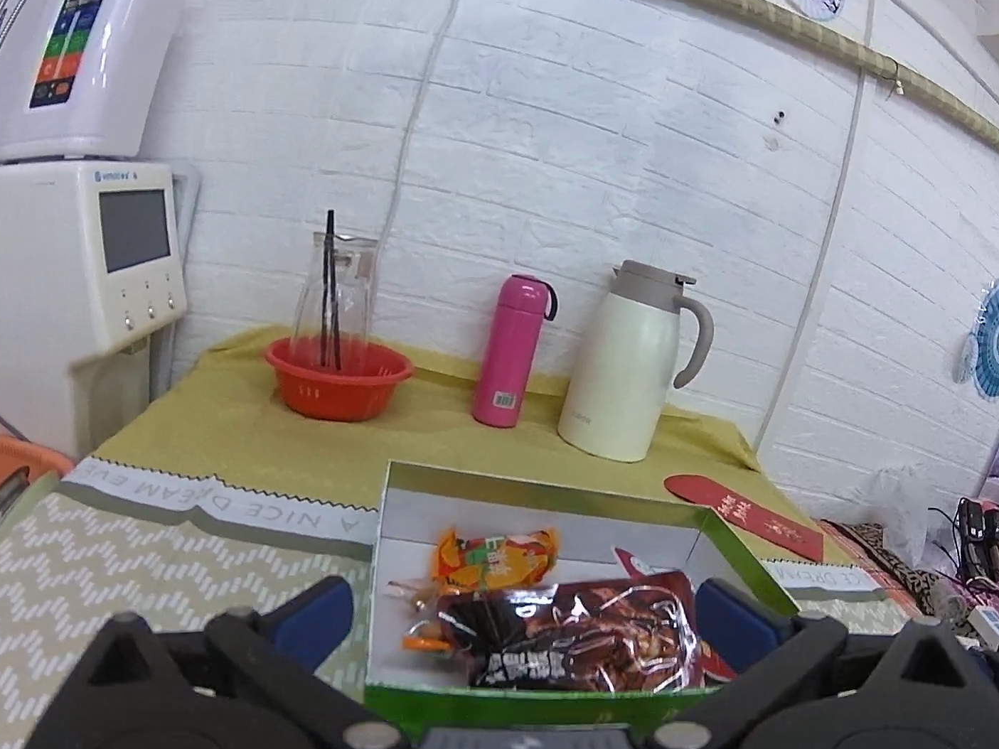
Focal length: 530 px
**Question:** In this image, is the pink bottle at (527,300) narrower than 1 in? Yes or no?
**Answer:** no

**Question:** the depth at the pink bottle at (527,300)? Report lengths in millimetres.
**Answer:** 659 mm

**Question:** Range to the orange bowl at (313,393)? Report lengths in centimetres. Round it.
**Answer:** 56 cm

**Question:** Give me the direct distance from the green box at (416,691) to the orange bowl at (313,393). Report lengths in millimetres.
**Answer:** 438 mm

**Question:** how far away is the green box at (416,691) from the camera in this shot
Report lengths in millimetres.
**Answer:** 199 mm

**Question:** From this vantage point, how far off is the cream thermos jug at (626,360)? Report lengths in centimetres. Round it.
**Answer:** 67 cm

